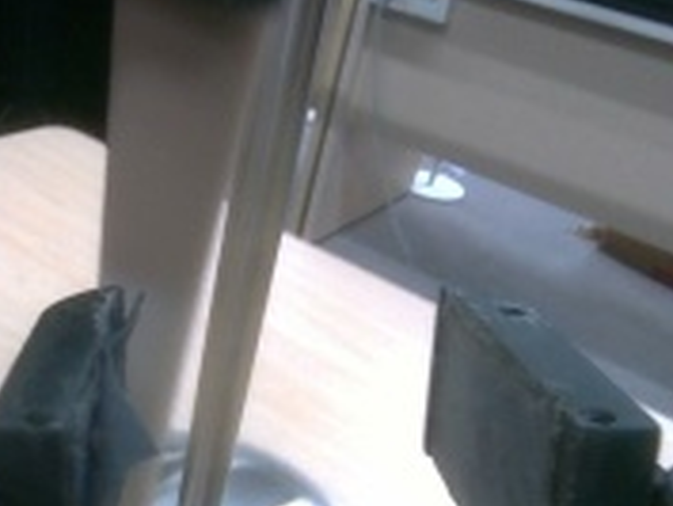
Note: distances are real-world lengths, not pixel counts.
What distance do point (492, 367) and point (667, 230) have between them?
1.60m

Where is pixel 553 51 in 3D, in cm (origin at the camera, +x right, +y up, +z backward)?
(37.5, 35.6, -156.6)

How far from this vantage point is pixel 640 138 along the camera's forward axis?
1.55m

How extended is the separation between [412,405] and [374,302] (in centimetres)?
10.6

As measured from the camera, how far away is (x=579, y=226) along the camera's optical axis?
2478 mm

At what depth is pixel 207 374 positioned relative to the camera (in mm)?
298

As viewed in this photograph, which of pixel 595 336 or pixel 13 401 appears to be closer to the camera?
pixel 13 401

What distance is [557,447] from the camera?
0.08 metres

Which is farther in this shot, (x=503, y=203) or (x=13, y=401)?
(x=503, y=203)

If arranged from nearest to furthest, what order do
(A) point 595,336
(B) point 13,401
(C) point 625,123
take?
1. (B) point 13,401
2. (C) point 625,123
3. (A) point 595,336

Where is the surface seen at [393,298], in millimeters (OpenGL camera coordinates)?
(37, -32, -583)

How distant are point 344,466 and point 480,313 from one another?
34.0 cm

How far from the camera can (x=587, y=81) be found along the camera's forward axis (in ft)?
5.11

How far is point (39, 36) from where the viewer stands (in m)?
1.39

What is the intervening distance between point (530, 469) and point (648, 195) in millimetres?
1592

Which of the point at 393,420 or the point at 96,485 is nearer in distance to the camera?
the point at 96,485

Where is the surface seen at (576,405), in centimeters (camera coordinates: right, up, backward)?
(2.1, -1.4, -7.8)

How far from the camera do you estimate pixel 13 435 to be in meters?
0.07

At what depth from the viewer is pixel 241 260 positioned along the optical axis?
0.28 meters

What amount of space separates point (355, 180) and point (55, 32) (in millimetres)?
857

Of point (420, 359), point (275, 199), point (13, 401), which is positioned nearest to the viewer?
point (13, 401)

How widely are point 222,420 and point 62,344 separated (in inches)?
9.04

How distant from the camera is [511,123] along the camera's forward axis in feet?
5.41
